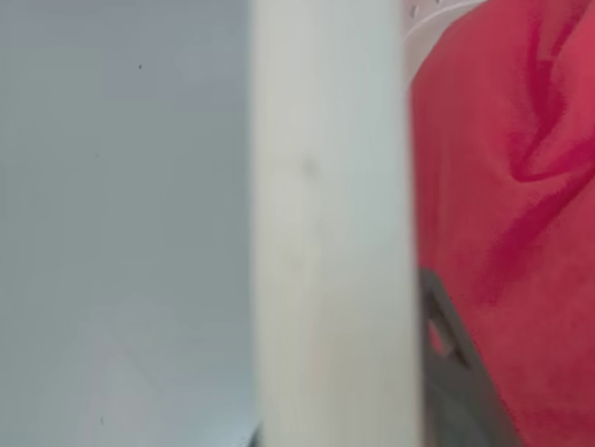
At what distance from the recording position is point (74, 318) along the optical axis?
0.169 metres

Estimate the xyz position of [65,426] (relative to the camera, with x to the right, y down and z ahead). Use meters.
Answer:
(-0.064, 0.057, 0.168)

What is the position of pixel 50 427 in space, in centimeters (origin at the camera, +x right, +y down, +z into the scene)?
(-6.8, 5.7, 16.8)

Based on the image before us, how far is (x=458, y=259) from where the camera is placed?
0.457 ft

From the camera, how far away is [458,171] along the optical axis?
0.462 ft

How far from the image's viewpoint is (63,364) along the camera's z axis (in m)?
0.168

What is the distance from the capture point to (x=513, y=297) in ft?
0.436

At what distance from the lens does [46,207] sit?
0.566 ft

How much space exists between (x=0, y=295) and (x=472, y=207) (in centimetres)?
13.1

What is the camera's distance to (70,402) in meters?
0.168

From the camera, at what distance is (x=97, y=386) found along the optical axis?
6.64 inches

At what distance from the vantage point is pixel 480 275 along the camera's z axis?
13.7 centimetres

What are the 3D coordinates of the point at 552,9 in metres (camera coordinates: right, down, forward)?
(0.066, -0.056, 0.141)
